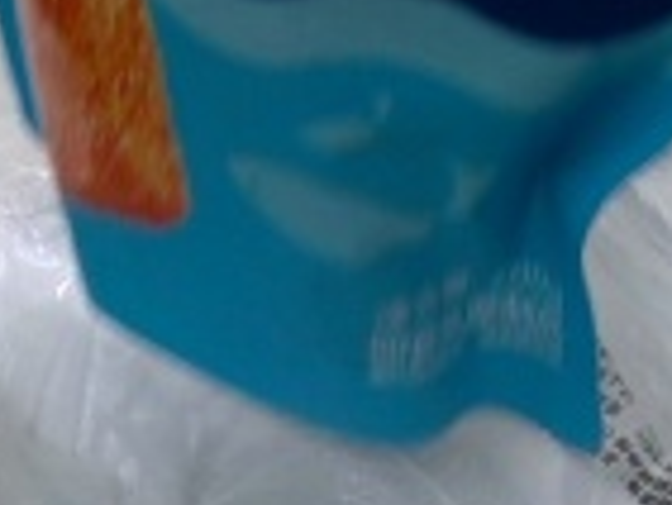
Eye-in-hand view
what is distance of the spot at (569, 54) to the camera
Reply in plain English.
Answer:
Measured from the camera, the spot at (569, 54) is 0.141 meters away.
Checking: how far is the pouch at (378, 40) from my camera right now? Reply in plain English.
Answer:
The picture puts the pouch at (378, 40) at a depth of 0.145 meters.
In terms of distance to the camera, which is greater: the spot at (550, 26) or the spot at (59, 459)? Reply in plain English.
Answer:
Of the spot at (550, 26) and the spot at (59, 459), the one sitting further away is the spot at (59, 459).
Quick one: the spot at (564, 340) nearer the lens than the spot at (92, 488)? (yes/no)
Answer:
yes
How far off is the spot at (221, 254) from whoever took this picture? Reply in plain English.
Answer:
The range from the camera to the spot at (221, 254) is 0.180 meters.
